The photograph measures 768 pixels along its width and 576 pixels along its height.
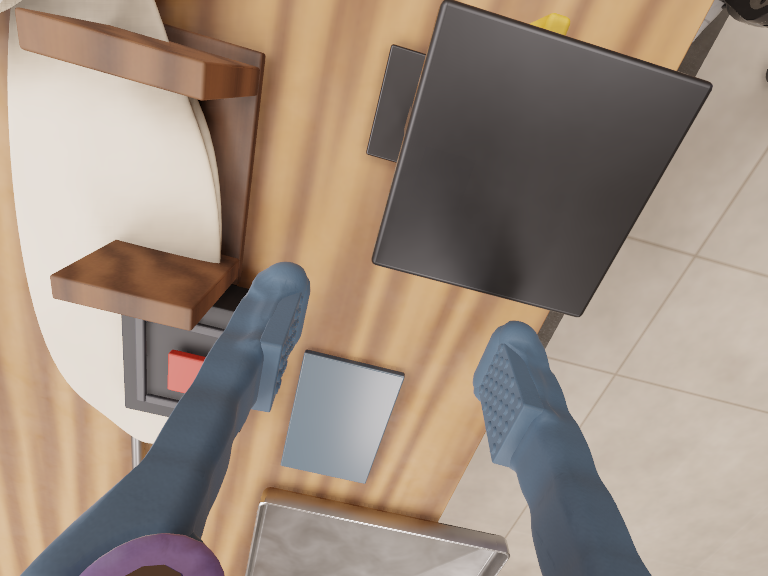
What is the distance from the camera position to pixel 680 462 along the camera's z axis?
171.8 centimetres

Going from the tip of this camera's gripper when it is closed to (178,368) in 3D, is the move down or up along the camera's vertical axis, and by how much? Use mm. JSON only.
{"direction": "down", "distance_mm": 60}

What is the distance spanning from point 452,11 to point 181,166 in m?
0.275

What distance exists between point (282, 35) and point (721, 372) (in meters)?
1.861

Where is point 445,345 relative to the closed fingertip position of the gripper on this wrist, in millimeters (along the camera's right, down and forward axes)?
(60, 45, 284)

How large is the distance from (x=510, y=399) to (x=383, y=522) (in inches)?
19.81

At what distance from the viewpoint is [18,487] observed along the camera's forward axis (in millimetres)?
556

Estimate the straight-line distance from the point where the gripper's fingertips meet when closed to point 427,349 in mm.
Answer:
295

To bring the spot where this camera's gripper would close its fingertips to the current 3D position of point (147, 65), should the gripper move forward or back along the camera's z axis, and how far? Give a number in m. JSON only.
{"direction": "forward", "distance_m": 0.084}

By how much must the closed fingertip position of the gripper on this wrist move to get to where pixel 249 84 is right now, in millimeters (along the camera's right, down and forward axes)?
(-100, -160, 152)

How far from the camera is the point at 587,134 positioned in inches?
4.68

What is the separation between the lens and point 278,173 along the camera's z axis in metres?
0.346

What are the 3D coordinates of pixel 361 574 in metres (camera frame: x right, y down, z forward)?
(-0.034, 0.432, 0.608)

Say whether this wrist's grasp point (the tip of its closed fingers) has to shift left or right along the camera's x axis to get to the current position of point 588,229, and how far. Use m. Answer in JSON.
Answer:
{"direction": "right", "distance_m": 0.063}

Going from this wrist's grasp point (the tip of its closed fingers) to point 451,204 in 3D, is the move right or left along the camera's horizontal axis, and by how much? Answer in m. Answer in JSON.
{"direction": "right", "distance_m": 0.018}

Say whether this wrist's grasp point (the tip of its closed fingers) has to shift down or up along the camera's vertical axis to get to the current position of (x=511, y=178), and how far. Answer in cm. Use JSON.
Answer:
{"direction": "up", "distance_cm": 4.9}

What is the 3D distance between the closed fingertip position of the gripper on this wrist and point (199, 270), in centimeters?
25.8

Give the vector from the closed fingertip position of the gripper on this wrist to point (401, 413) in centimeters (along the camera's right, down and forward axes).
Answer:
(1.6, 13.0, 32.9)

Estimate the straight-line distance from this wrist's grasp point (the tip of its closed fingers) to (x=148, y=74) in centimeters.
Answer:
20.6

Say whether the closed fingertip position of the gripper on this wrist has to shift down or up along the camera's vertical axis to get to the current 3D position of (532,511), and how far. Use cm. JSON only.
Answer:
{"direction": "down", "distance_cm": 3.6}
